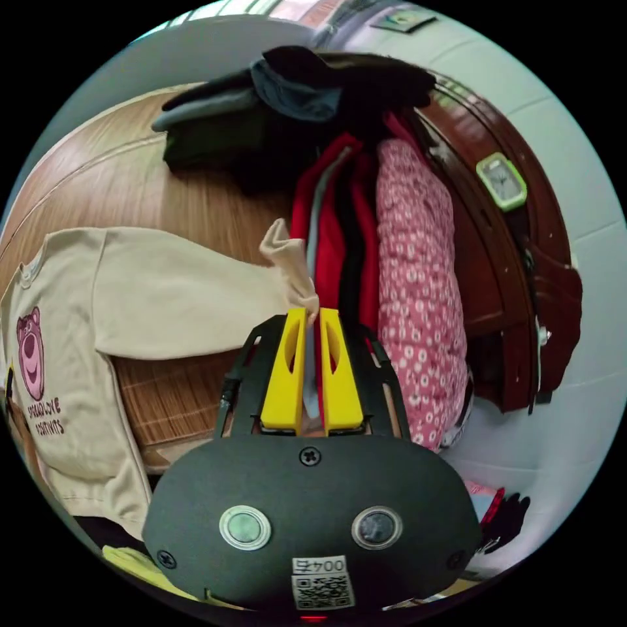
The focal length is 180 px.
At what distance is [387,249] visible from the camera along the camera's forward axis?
0.899 ft

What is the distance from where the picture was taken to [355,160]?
315 mm

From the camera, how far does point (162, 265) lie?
235 mm

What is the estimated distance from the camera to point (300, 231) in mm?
341

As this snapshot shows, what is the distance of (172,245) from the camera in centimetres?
24.7

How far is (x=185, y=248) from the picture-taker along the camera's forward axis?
25.7 cm
